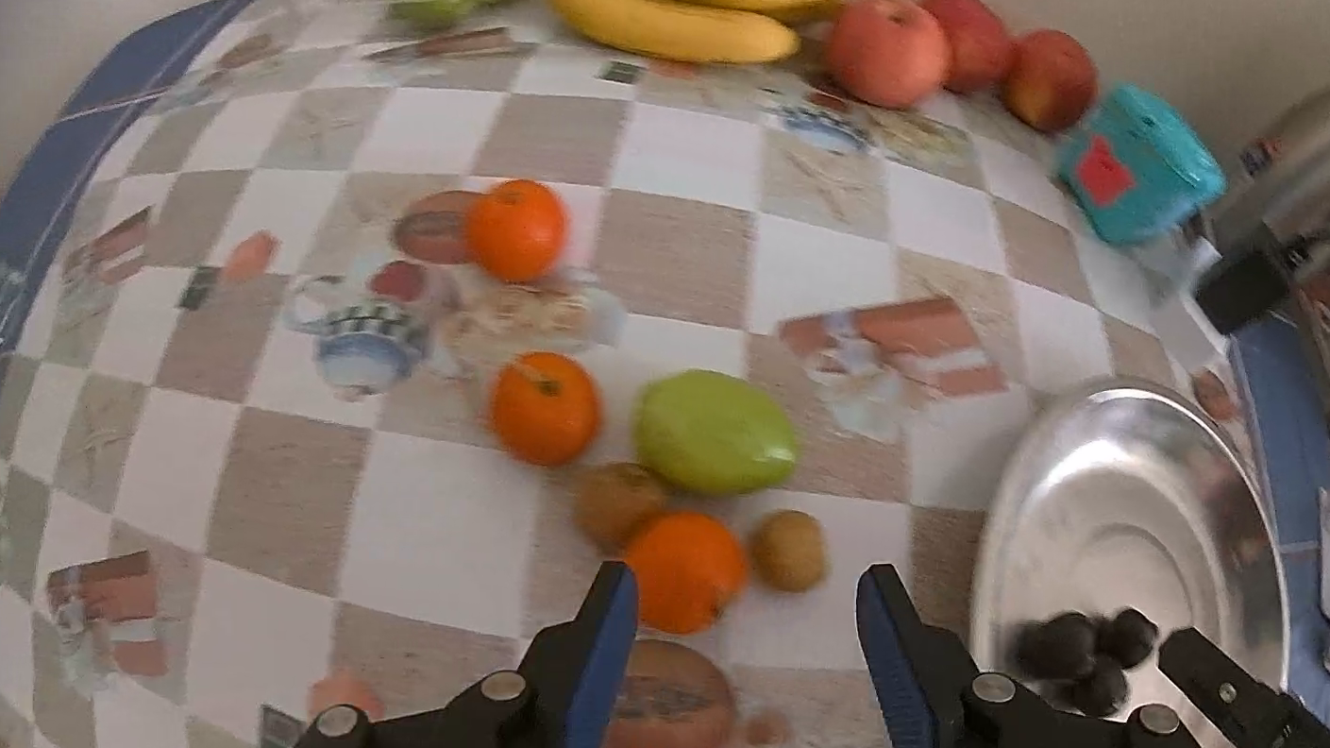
Question: If detections are sorted by top-left-origin y in ascending order, which comes first, the green mango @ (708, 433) or the small dark round fruit @ (1059, 647)?
A) the green mango B) the small dark round fruit
Answer: A

Question: To put a marker next to the green mango on the side farthest from the small dark round fruit @ (1059, 647), should it go on the right or left of the green mango in the photo?
A) left B) right
Answer: A

Question: If the robot was trying to centre the small dark round fruit @ (1059, 647), did its aim overshoot to the right?
A) yes B) no
Answer: B

Question: If the photo were flipped upside down, which of the green mango or the small dark round fruit @ (1059, 647) would end up nearer the bottom edge?
A) the small dark round fruit B) the green mango
Answer: B

Question: Because of the steel bowl @ (1121, 501), which side of the frame is the risky lane, left or right?
A) left B) right
Answer: B

